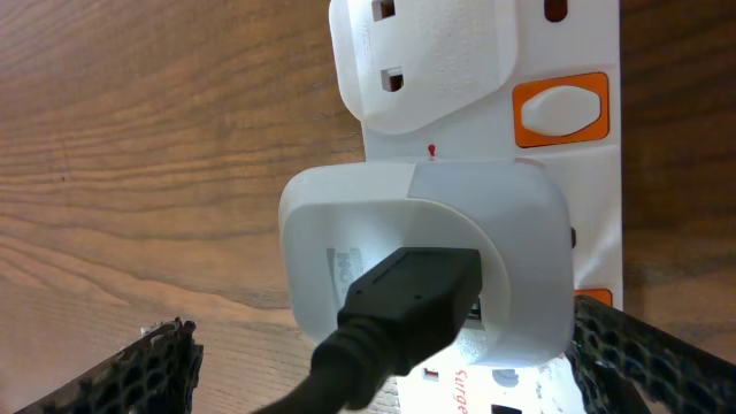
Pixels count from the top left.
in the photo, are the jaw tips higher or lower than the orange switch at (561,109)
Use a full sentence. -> In the photo, the jaw tips appear lower than the orange switch at (561,109).
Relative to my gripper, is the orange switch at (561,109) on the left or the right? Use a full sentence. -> Relative to the end effector, the orange switch at (561,109) falls on the right.
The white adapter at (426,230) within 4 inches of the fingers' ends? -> Yes
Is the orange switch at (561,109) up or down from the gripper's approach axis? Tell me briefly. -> It's up in the gripper's frame.
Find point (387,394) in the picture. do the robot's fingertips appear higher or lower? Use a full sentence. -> In the picture, the robot's fingertips appear higher than point (387,394).
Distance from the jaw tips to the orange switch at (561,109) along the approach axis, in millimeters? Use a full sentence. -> The axial distance from the jaws to the orange switch at (561,109) is 17 millimeters.
